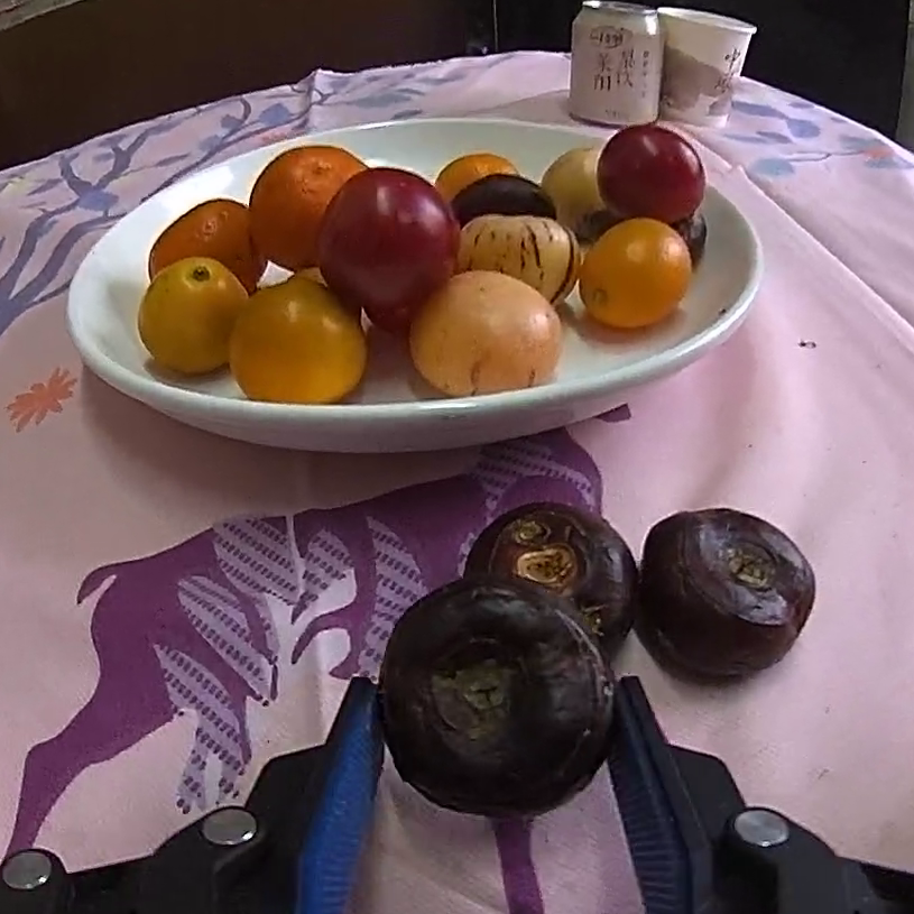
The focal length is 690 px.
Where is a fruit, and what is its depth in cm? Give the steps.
Pixel: (492, 677)
Endpoints: (484, 816), (506, 580)
Apparent size = √((506 - 484)² + (816 - 580)²) = 237 px
Real size ≈ 4.0 cm
Depth = focal length · real size / apparent size = 690 · 4.0 / 237 = 11.6 cm
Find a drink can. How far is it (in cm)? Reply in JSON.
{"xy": [617, 49], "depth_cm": 37.2}
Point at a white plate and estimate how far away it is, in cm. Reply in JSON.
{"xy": [393, 414], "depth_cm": 14.9}
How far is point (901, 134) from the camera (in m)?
1.25
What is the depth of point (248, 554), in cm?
17.0
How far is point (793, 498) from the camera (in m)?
0.18
